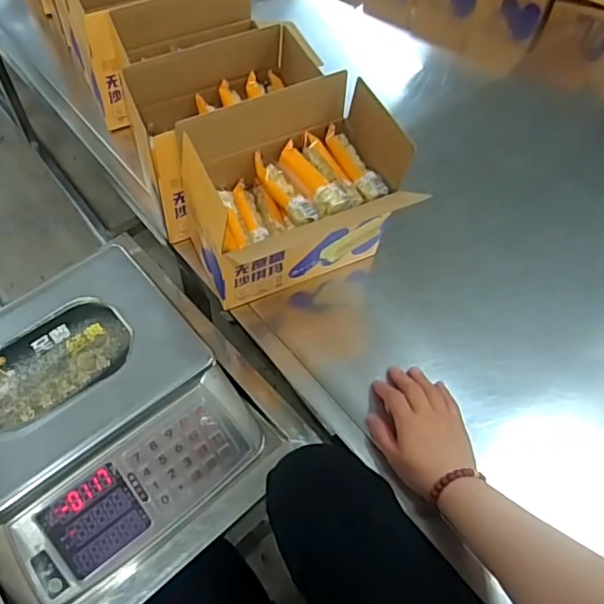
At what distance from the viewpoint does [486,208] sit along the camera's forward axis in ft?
2.65

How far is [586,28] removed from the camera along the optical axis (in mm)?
1124

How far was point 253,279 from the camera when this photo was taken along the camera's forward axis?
647mm

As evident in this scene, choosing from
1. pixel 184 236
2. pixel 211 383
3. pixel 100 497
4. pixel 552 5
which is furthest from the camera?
pixel 552 5

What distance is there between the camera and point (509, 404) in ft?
2.27

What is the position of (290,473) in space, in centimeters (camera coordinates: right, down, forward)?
(-1.6, 18.4, 58.6)

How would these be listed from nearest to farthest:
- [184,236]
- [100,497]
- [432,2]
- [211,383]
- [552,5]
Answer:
[100,497], [211,383], [184,236], [552,5], [432,2]

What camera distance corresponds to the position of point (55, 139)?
154.3cm

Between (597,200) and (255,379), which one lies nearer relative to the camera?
(255,379)

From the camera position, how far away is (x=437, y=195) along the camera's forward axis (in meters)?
0.81

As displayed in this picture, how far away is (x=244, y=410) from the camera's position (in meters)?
0.66

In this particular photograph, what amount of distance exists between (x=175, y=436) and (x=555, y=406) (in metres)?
0.43

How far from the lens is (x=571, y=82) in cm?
119.0

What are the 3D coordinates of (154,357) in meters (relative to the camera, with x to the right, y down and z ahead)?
(-0.175, 0.065, 0.614)

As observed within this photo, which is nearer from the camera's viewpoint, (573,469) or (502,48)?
(573,469)

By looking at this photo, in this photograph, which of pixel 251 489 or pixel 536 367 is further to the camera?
pixel 536 367

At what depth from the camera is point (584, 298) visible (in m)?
0.74

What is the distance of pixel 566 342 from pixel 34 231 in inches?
50.76

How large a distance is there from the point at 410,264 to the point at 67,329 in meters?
0.48

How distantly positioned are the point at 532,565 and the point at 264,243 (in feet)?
1.29

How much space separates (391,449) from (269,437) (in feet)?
0.52

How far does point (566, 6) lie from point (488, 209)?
23.02 inches

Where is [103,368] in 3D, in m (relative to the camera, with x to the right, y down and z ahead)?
(-0.232, 0.078, 0.599)
